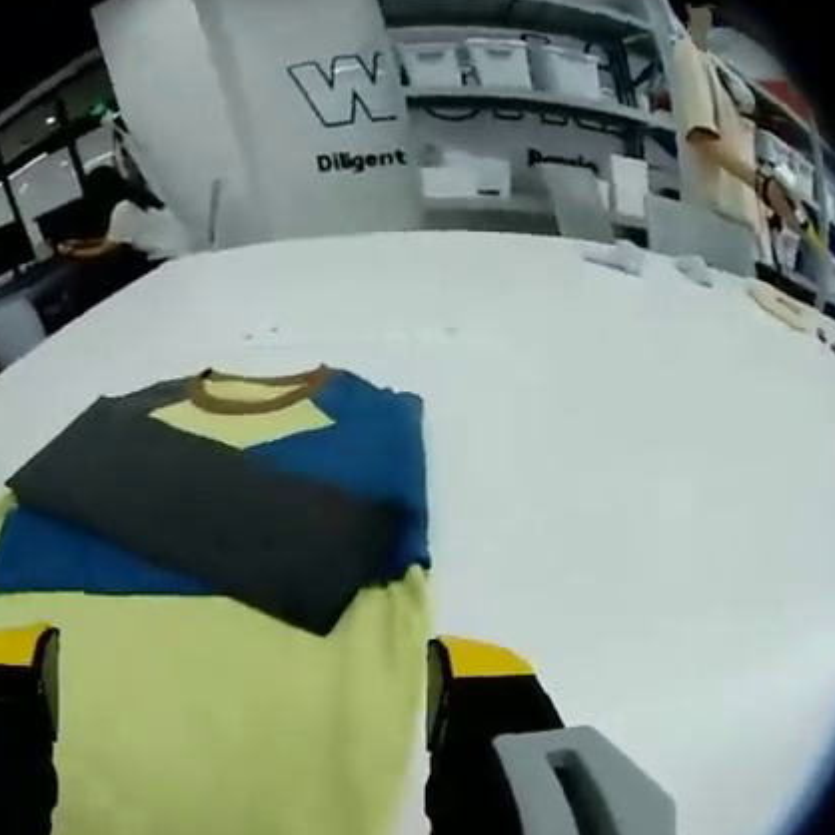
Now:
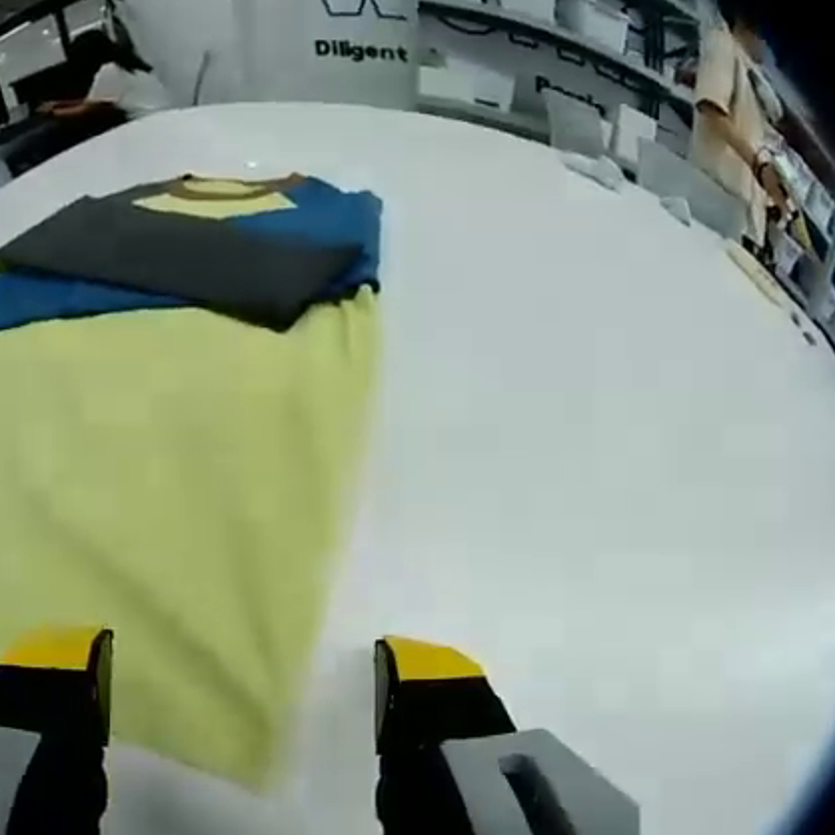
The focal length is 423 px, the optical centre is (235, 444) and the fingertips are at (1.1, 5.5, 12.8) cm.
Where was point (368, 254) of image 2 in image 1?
[415, 510]
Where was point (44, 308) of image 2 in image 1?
[66, 572]
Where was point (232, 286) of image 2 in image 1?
[265, 570]
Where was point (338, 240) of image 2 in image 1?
[379, 488]
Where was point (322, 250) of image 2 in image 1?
[362, 508]
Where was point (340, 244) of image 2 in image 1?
[381, 496]
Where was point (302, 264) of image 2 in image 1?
[341, 534]
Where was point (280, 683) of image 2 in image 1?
out of view
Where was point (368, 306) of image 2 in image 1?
[419, 593]
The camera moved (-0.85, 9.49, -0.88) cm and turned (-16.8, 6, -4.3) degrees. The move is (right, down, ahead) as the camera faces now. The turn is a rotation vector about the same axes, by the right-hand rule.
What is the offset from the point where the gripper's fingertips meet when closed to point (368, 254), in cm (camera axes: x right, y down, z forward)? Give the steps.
Match in image 1: (415, 510)
Lens distortion: too large to triangulate
Depth by eye ≈ 23.7 cm
Right of the camera ≈ 8.4 cm
Down from the camera ≈ -11.9 cm
Offset = (right, down, depth) - fingertips = (8.4, -11.9, 23.7) - (1.1, 5.5, 12.8) = (7.3, -17.4, 10.9) cm
Between the fingers? no
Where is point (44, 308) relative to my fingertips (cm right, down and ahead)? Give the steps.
Match in image 1: (66, 572)
Lens distortion: too large to triangulate
Depth by eye ≈ 25.8 cm
Right of the camera ≈ -13.0 cm
Down from the camera ≈ -9.3 cm
Offset = (right, down, depth) - fingertips = (-13.0, -9.3, 25.8) - (1.1, 5.5, 12.8) = (-14.1, -14.8, 13.0) cm
Between the fingers? no
